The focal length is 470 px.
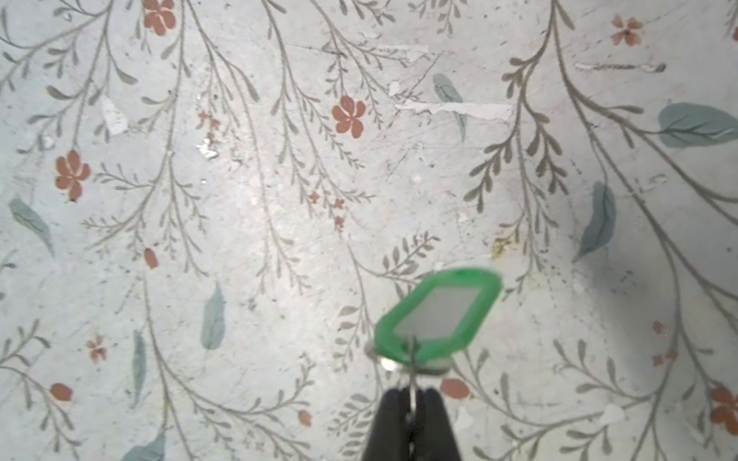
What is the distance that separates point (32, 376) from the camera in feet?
0.766

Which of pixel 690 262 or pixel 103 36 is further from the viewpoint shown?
pixel 103 36

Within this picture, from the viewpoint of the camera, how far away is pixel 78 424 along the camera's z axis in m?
0.231

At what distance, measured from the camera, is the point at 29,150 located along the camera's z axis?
215mm

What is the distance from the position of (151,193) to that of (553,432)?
0.579 ft

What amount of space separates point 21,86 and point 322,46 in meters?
0.135

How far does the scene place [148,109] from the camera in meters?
0.197

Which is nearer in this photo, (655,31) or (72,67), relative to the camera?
(655,31)

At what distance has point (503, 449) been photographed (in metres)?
0.184

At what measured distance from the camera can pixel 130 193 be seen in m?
0.206

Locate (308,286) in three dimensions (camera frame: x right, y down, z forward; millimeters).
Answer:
(-22, 18, 193)

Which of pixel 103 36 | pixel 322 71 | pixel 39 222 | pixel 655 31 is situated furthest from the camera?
pixel 39 222

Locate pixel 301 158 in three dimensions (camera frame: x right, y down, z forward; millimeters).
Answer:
(-25, -27, 184)

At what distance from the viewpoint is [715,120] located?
145 mm

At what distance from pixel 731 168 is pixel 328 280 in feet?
0.482

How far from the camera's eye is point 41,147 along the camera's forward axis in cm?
21.3

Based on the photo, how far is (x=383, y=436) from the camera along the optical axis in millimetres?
85

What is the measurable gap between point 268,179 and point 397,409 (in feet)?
0.375

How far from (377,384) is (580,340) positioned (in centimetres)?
7.6

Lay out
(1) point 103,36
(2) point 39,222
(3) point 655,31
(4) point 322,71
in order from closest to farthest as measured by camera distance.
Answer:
(3) point 655,31 → (4) point 322,71 → (1) point 103,36 → (2) point 39,222

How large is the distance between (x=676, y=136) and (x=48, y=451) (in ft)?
0.922

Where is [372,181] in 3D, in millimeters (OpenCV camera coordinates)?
(2, -18, 179)
